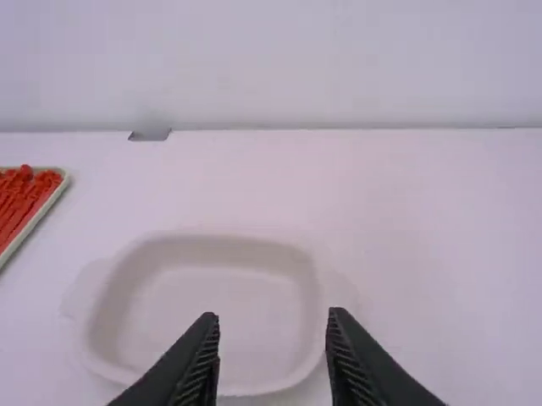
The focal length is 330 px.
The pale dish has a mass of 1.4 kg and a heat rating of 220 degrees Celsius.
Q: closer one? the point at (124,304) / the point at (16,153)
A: The point at (124,304).
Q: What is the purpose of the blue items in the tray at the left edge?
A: The items are red, not blue; their purpose is unclear.
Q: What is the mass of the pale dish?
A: The mass of the pale dish is 1.4 kg.
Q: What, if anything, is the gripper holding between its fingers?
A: The gripper does not appear to be holding anything.
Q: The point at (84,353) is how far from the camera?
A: 239 millimetres.
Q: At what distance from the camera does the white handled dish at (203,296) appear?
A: 314 millimetres.
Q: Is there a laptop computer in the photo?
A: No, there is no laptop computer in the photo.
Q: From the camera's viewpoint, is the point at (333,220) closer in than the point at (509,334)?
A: No.
